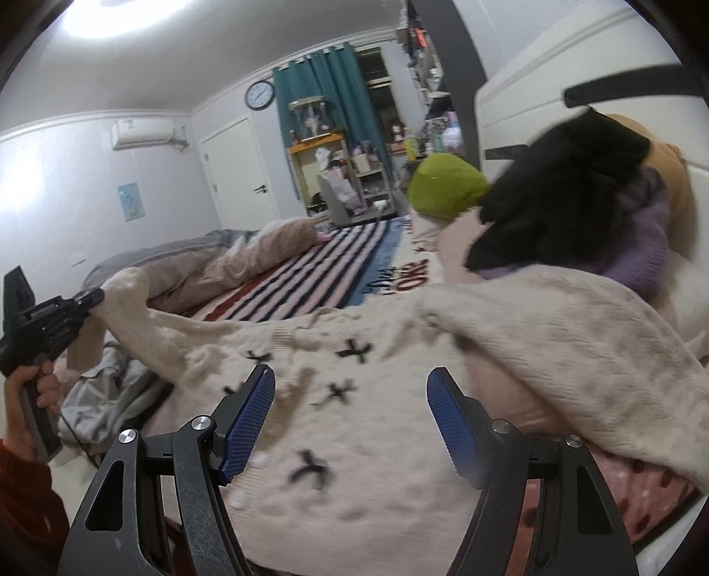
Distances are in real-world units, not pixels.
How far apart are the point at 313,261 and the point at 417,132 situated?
252.6 centimetres

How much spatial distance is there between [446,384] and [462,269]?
430 mm

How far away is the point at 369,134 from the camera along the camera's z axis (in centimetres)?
259.7

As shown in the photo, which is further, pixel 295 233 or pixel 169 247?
pixel 295 233

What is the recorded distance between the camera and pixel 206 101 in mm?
2690

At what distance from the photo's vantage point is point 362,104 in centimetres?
246.0

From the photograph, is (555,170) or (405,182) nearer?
(555,170)

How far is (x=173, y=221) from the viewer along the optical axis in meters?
2.704

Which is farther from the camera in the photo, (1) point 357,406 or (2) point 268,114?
(2) point 268,114

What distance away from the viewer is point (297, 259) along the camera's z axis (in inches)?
44.98

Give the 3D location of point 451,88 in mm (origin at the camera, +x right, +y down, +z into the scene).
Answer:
(581, -1195, 1097)

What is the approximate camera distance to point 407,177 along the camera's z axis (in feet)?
5.687

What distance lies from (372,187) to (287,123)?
1.303 metres

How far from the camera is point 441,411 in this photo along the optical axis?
91 millimetres

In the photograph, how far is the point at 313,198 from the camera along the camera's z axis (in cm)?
300.7

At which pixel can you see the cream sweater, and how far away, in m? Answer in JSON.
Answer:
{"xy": [399, 399], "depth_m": 0.271}

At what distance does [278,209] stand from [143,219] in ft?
5.628

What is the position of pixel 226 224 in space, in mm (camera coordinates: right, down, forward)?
(-1748, -1100, 3530)

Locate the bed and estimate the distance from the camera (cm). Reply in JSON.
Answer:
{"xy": [310, 274], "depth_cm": 90.7}
